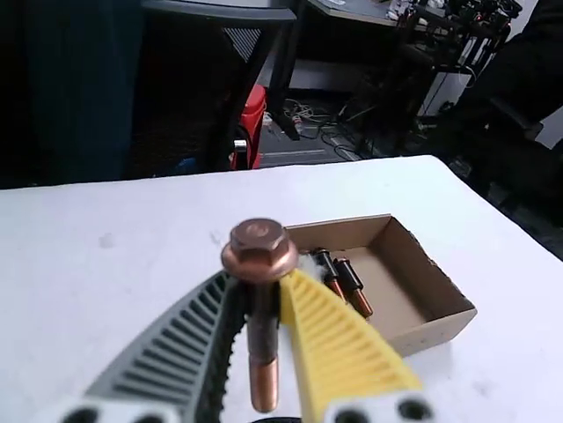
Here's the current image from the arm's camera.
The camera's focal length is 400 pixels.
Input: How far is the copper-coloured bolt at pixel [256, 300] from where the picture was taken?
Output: It's roughly 11.6 cm from the lens.
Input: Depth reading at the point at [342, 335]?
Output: Around 9.6 cm.
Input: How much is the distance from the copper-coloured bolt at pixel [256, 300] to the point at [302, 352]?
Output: Roughly 2.7 cm in a straight line.
